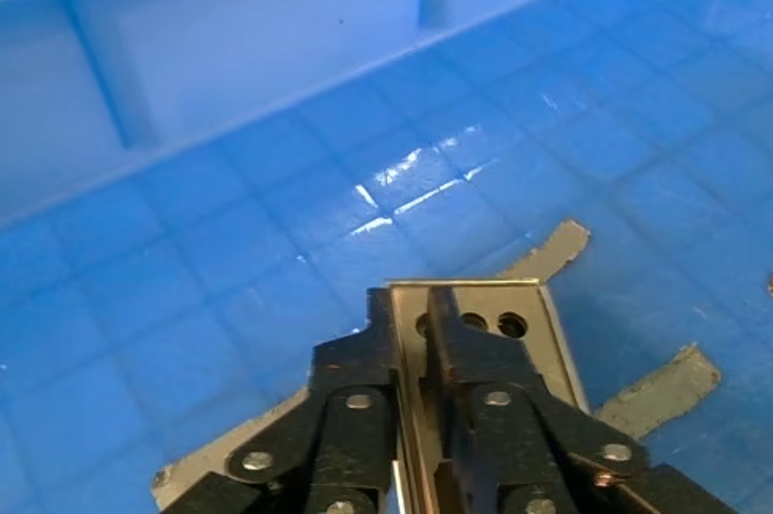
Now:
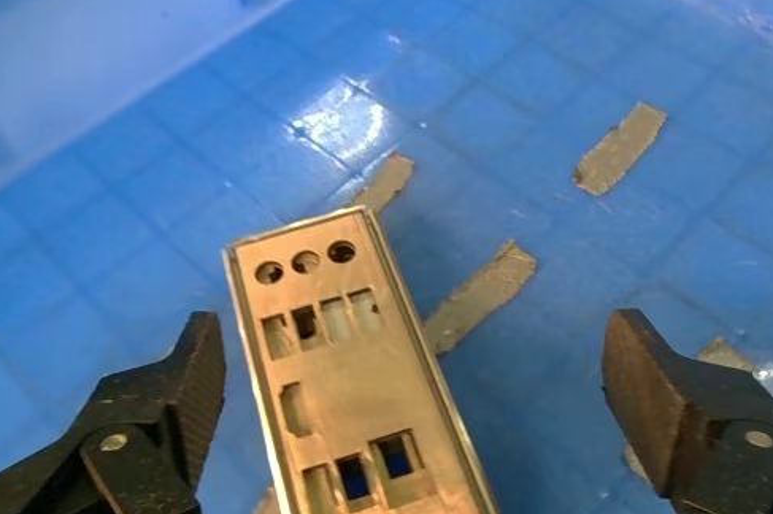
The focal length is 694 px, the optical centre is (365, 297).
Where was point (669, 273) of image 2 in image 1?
out of view
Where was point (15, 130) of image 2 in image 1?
[165, 115]
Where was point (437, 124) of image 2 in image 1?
[616, 195]
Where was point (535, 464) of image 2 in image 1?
out of view
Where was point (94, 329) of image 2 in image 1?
[216, 347]
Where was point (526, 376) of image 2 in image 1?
hidden
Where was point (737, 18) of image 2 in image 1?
out of view
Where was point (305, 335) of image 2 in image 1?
hidden
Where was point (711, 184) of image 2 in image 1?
out of view
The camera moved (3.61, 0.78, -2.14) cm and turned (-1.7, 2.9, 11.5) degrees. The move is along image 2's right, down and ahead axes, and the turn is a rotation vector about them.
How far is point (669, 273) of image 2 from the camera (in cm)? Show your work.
Same point in image 1: out of view, so can't triangulate
Depth by eye ~ 20.7 cm
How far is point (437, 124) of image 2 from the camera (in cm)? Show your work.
Same point in image 1: (616, 195)
Lens distortion: small
Without the rotation = (616, 195) rotated by (1.7, -2.9, -11.5) degrees = (552, 132)
Disparity in x = 552 - 437 = 115 px
Pixels from centre = 552 - 365 = 187 px
Depth = (focal length * move right - pixels from centre * move ahead) / disparity = (694 * 3.61 - 187 * (-2.14)) / 115 = (2505.34 - (-400.18)) / 115 = 2905.52 / 115 = 25.3 cm
